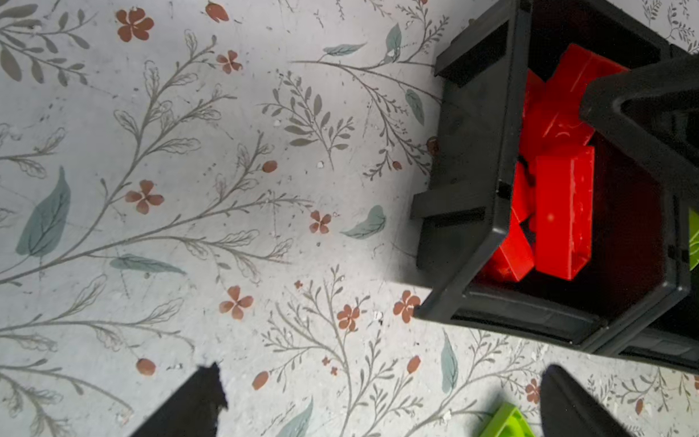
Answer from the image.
(1) From where this photo was taken, how far away is pixel (x=662, y=427) in mm?
Solution: 289 millimeters.
(2) What's the camera depth reading for pixel (x=262, y=212) in mm?
Solution: 200 millimeters.
(3) distance camera pixel (x=206, y=310)
Answer in mm.
Solution: 190 millimeters.
(4) Depth of pixel (x=206, y=5) from the viewer in mm?
Solution: 197 millimeters.
